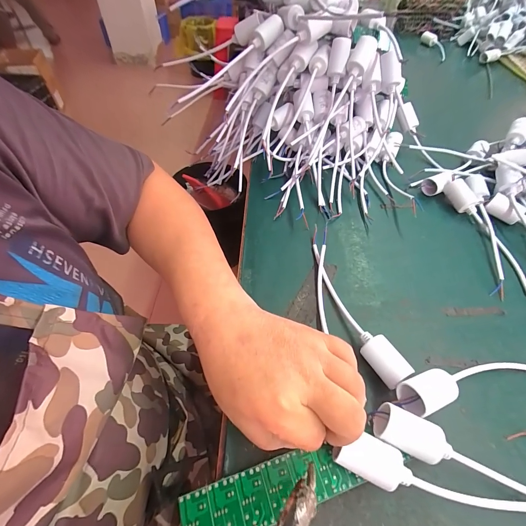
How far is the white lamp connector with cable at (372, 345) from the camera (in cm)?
31.5
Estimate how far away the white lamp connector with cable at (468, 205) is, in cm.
38.1
